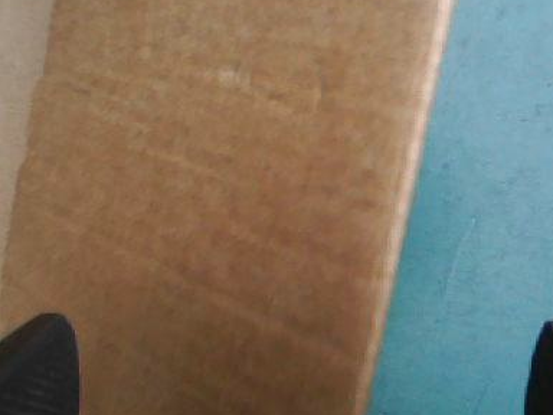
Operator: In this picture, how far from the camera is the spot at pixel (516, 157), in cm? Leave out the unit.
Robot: 21.5
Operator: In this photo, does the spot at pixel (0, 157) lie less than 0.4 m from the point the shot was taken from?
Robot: Yes
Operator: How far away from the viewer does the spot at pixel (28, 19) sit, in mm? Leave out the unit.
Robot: 213
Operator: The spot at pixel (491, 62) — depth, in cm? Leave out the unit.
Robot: 21.2
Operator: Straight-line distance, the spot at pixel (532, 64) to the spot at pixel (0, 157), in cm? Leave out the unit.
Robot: 16.3
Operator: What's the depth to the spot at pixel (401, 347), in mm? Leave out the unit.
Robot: 223
